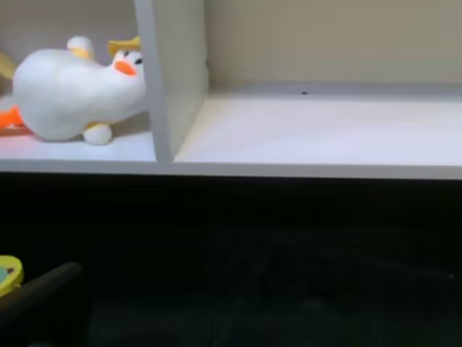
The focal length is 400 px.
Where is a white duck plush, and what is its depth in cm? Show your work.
Location: (78, 96)
Opposite edges: (49, 141), (51, 50)
Span in pixels = sqrt((51 - 49)**2 + (141 - 50)**2) = 91 px
Actual span ~ 7.2 cm
Distance = focal length * actual span / span in pixels = 400 * 7.2 / 91 = 31.6 cm
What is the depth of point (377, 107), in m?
0.417
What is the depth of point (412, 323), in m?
0.278
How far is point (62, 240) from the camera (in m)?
0.352
